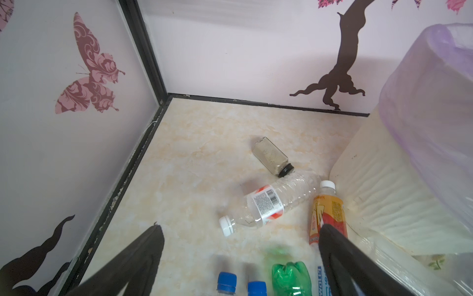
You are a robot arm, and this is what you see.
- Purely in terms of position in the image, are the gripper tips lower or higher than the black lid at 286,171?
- Lower.
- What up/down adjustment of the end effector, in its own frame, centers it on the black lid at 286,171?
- 13.8 centimeters down.
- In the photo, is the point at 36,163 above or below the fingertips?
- Above.
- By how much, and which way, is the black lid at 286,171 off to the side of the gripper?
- 10.9 centimeters right.
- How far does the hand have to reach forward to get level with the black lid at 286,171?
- About 24.9 centimeters.
